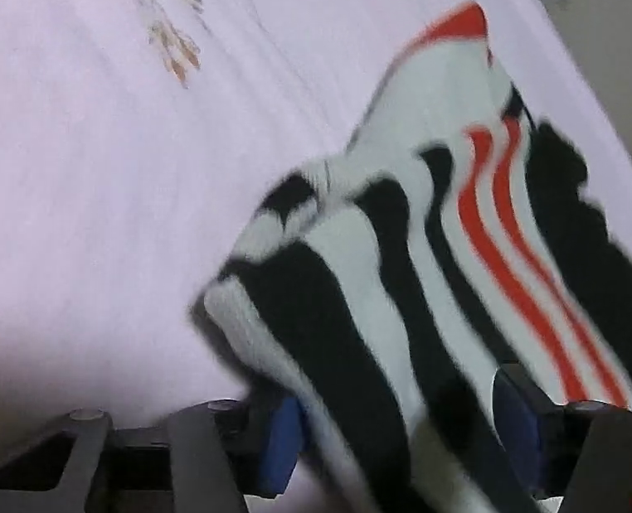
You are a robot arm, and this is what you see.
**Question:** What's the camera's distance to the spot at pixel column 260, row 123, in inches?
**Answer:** The camera is 6.4 in from the spot at pixel column 260, row 123.

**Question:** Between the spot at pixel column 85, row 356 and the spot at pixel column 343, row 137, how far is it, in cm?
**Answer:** Just about 10.9 cm.

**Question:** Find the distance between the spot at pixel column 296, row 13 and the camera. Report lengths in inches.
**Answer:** Somewhere near 7.7 in.

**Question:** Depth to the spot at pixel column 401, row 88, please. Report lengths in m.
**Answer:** It's 0.212 m away.

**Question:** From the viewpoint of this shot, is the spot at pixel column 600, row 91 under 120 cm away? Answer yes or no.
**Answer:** no

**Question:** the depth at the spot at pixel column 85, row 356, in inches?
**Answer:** 4.0 in from the camera.

